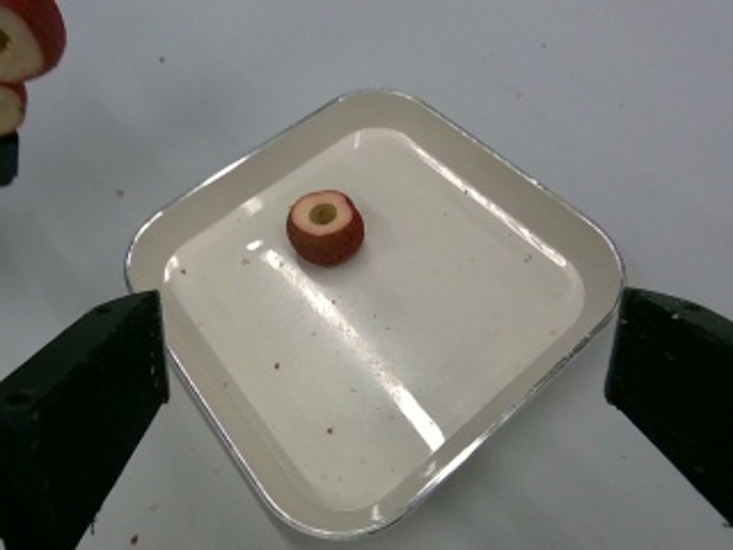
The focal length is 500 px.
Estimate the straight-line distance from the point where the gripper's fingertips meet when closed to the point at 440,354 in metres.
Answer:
0.078

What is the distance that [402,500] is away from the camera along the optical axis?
0.149 metres

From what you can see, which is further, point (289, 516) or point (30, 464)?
point (289, 516)

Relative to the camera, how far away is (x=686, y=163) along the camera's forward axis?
0.223 metres

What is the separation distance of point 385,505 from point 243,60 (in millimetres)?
245

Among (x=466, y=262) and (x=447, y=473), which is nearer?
(x=447, y=473)

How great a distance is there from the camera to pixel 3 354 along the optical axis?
0.644 ft

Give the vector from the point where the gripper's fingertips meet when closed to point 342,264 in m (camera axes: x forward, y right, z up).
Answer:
(0.092, -0.013, 0.011)

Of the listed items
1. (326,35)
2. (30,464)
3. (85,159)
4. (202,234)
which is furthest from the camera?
(326,35)

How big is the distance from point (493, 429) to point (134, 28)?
0.317m

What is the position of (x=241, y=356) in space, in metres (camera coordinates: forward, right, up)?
(0.187, -0.048, -0.031)

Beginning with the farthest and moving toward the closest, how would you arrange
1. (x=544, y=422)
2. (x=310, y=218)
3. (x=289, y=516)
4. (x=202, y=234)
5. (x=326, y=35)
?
1. (x=326, y=35)
2. (x=202, y=234)
3. (x=310, y=218)
4. (x=544, y=422)
5. (x=289, y=516)

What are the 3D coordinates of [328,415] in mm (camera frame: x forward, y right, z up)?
(174, -13, -49)

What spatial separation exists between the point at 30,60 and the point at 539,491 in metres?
0.205

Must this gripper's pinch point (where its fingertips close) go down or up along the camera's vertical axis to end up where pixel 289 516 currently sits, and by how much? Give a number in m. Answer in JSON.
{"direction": "down", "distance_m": 0.065}

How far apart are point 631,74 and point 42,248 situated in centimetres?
29.7

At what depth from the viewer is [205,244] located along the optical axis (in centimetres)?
21.5

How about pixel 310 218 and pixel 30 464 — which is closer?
pixel 30 464

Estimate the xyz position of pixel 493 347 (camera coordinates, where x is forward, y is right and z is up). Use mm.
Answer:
(183, 46, -26)

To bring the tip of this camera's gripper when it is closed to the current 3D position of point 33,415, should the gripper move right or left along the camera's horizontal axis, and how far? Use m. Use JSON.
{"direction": "left", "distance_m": 0.041}

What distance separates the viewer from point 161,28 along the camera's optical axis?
12.01 inches

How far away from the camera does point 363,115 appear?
0.239 meters

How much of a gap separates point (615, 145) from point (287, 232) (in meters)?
0.154

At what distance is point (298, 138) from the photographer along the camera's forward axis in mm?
229

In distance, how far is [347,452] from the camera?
0.167m

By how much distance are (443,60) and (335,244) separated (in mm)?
141

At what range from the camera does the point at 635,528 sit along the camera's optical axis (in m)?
0.155
